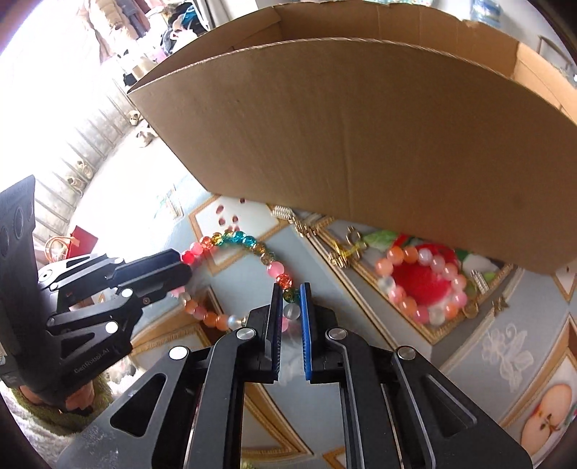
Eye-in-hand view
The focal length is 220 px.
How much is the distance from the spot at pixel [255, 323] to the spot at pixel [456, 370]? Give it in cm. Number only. 11
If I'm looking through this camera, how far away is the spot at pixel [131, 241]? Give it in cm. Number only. 18
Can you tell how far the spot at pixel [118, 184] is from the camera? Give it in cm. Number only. 108
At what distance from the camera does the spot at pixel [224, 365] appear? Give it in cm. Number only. 6
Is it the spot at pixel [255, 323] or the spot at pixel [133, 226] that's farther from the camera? spot at pixel [133, 226]
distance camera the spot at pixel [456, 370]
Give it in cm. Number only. 8
